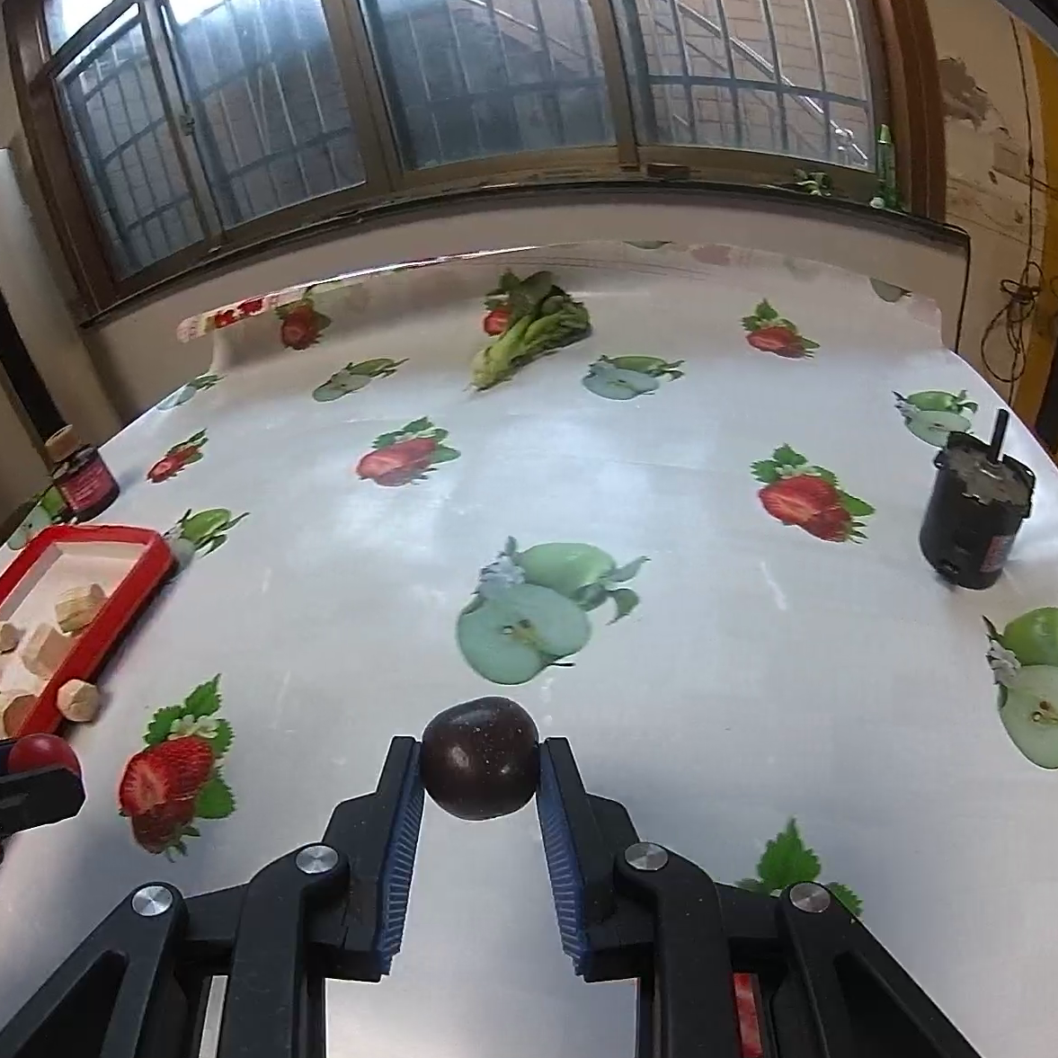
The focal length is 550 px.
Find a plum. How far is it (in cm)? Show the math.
Location: (478, 749)
Edges: (475, 700), (482, 819)
Size in the image = √((482 − 475)² + (819 − 700)²) = 119 px
Physical size ≈ 2.7 cm
Depth = focal length × physical size ÷ size in the image = 550 × 2.7 ÷ 119 = 12.5 cm
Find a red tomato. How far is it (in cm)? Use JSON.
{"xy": [34, 753], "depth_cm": 14.5}
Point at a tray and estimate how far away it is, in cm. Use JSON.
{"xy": [119, 558], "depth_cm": 36.5}
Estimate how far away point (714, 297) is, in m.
0.449
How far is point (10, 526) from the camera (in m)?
1.268
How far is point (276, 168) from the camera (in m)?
1.225
